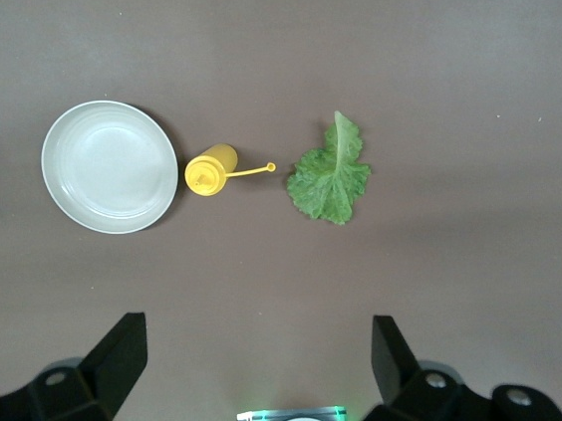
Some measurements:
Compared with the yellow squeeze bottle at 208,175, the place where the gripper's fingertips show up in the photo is lower.
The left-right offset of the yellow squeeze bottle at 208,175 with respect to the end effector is 7.6 centimeters to the left.
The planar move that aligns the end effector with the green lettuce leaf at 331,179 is 7.8 centimeters to the right and 1.8 centimeters up.
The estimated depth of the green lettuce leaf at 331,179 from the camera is 57.4 centimeters.
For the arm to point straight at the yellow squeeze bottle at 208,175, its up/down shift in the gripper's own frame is 3.7 centimeters up.
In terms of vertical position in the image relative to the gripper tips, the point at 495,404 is further down.
